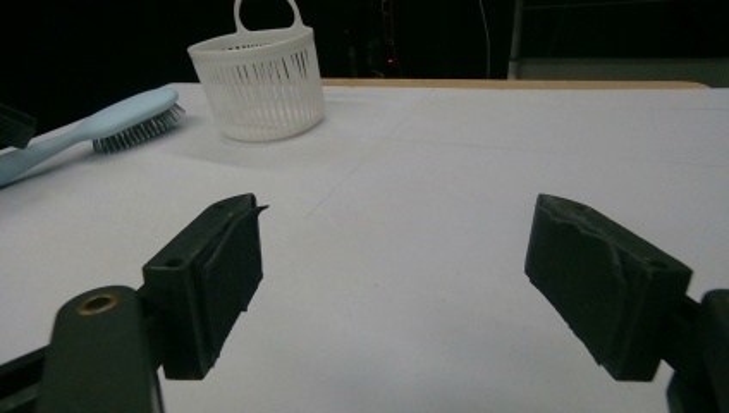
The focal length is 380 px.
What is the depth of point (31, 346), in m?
0.199
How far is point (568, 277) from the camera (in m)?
0.085
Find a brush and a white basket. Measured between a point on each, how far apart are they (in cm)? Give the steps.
Brush: pixel (128, 124), depth ≈ 42.4 cm
White basket: pixel (257, 66), depth ≈ 34.1 cm
Offset across the image ≈ 17.5 cm
Depth offset = 42.4 − 34.1 = 8.3 cm
Total distance = √(offset across the image² + depth offset²) = √(17.5² + 8.3²) = 19.4 cm
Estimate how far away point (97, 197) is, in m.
0.342
